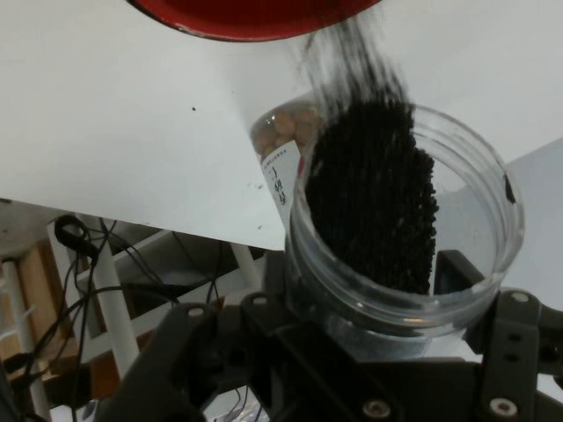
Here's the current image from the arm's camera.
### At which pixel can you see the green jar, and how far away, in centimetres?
green jar not found

### Check whether the camera can see a red bowl.
yes

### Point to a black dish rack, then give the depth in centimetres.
not in this picture

### Checking: how far is the held jar at <282, 149> from point <86, 81> in centimetres?
approximately 14.9 cm

### Point <544, 32>: how much farther than point <197, 317> in centimetres?
approximately 32.3 cm

